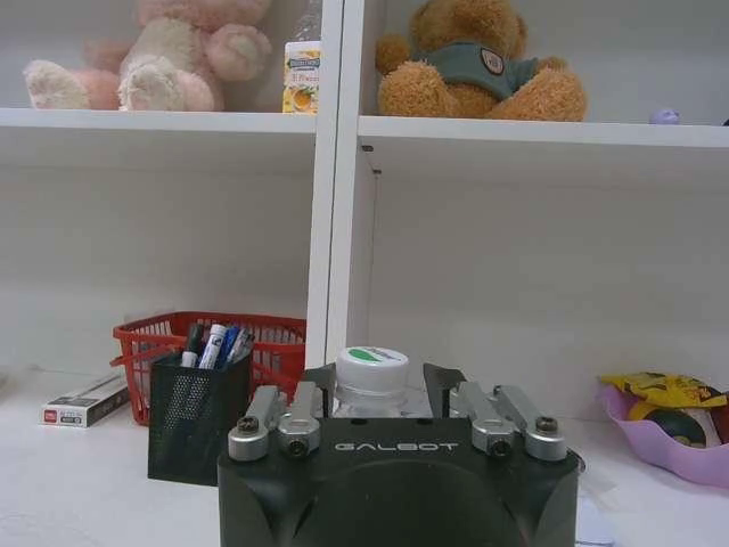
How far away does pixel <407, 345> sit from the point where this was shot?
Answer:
about 657 millimetres
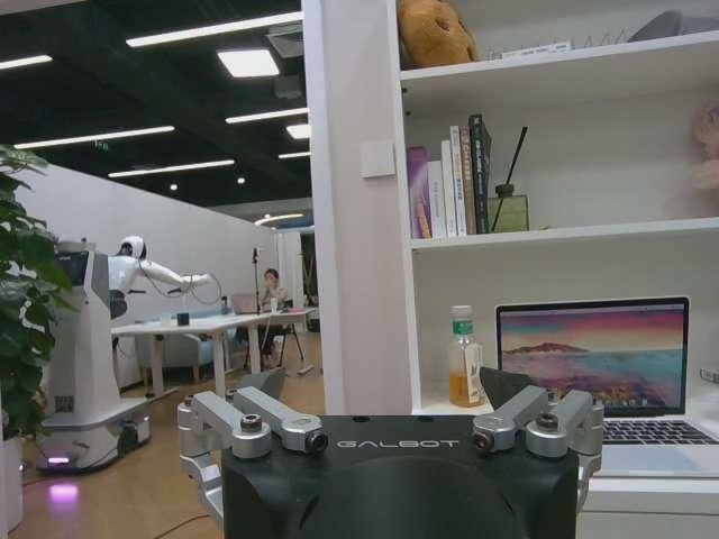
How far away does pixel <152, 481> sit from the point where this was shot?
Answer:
about 2357 millimetres
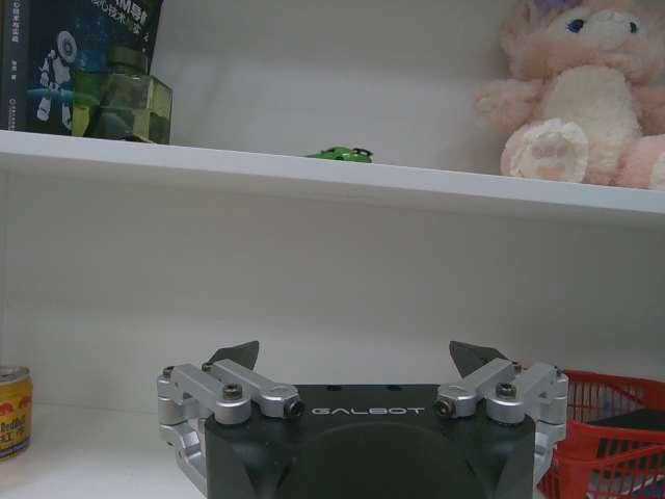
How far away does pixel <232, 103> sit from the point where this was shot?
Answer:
about 564 millimetres
